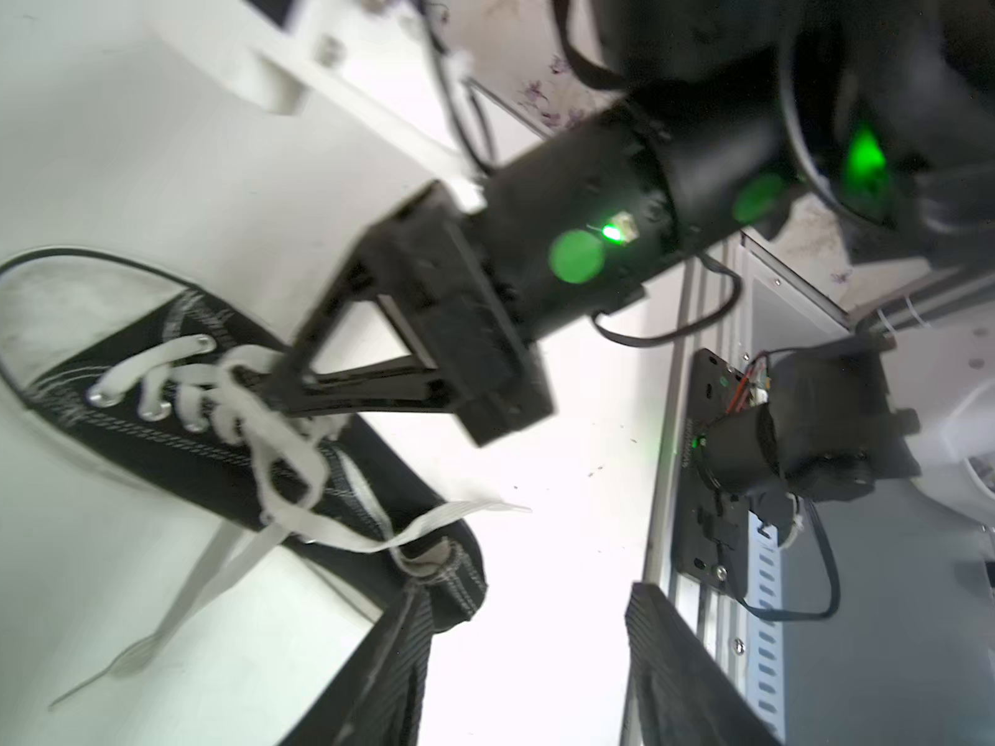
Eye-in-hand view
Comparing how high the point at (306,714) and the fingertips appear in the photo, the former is lower.
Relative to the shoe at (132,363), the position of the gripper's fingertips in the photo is lower.
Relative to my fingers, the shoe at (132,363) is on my left.
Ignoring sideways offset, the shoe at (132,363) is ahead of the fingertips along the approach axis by 96mm.
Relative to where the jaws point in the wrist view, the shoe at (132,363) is 10mm up.
